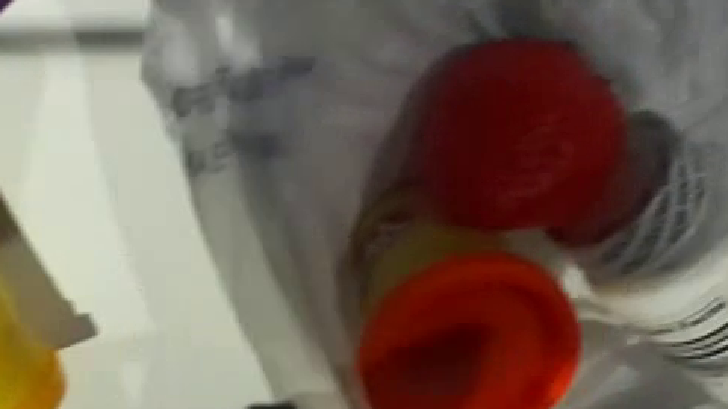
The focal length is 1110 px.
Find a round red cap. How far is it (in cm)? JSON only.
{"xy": [522, 129], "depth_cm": 24.6}
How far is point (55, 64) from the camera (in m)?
0.25
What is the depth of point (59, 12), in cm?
24.6
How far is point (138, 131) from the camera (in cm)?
26.6
